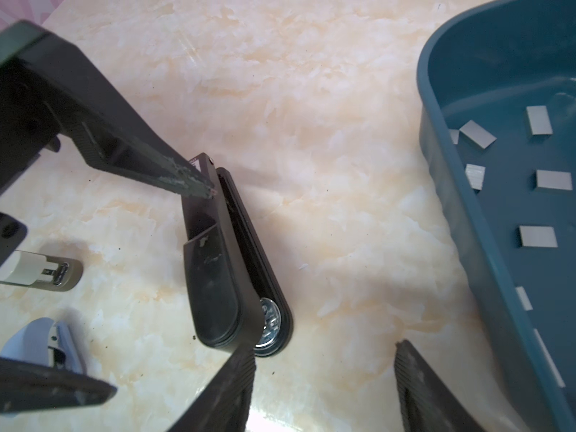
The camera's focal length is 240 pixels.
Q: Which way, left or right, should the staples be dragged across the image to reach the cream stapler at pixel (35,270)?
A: left
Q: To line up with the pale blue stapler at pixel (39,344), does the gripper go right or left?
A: left
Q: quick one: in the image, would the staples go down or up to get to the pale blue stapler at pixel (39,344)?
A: down
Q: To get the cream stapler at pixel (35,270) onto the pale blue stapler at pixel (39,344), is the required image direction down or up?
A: down
